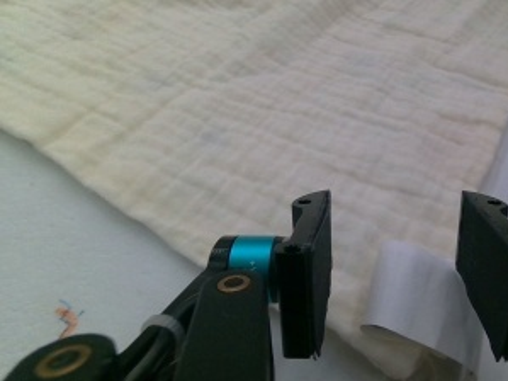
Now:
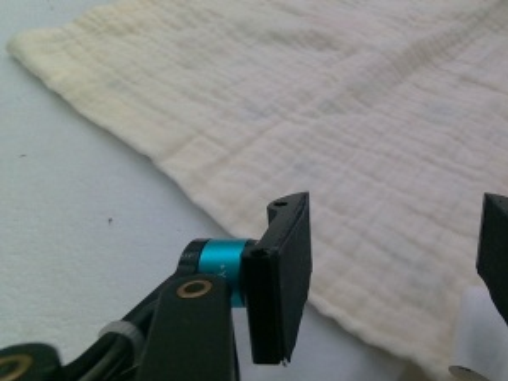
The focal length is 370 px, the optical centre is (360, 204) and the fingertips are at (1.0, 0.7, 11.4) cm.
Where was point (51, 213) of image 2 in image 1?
out of view
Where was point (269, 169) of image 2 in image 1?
[172, 141]
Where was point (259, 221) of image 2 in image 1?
[160, 199]
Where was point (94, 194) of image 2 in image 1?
out of view
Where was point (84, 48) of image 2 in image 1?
out of view
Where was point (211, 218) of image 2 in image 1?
[106, 201]
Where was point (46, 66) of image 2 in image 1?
out of view
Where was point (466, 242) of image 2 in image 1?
[389, 196]
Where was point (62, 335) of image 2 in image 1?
out of view
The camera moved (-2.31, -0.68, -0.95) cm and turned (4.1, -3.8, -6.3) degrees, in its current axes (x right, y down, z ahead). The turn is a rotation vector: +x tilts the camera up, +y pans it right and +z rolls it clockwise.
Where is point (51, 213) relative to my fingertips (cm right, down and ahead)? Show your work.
Same point in image 1: out of view, so can't triangulate
Estimated depth ≈ 14.5 cm
Right of the camera = (x - centre x) × depth / focal length = (51 - 360) × 14.5 / 370 = -12.1 cm
Down from the camera = (y - centre y) × depth / focal length = (213 - 204) × 14.5 / 370 = 0.4 cm
From the fingertips = (right, down, depth) - fingertips = (-12.1, 0.4, 14.5) - (1.0, 0.7, 11.4) = (-13.1, -0.3, 3.1) cm
Would closing now pinch that exact spot? no
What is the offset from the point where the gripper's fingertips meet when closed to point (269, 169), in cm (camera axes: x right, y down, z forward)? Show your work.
Same point in image 1: (172, 141)
Lens distortion: small
Corrected for the turn = (172, 141) rotated by (-4.1, 3.8, 6.3) degrees = (210, 151)
Shift in x = 210 - 269 = -59 px
Pixels from centre = 210 - 360 = -150 px
Depth = (focal length × move right - pixels from centre × move ahead) / shift = (370 × (-2.31) - (-150) × (-0.95)) / (-59) = (-854.7 - 142.5) / (-59) = -997.2 / (-59) = 16.9 cm
Right of the camera = (x - centre x) × depth / focal length = (269 - 360) × 16.9 / 370 = -4.2 cm
Down from the camera = (y - centre y) × depth / focal length = (169 - 204) × 16.9 / 370 = -1.6 cm
From the fingertips = (right, down, depth) - fingertips = (-4.2, -1.6, 16.9) - (1.0, 0.7, 11.4) = (-5.2, -2.3, 5.5) cm
Would closing now pinch that exact spot? no
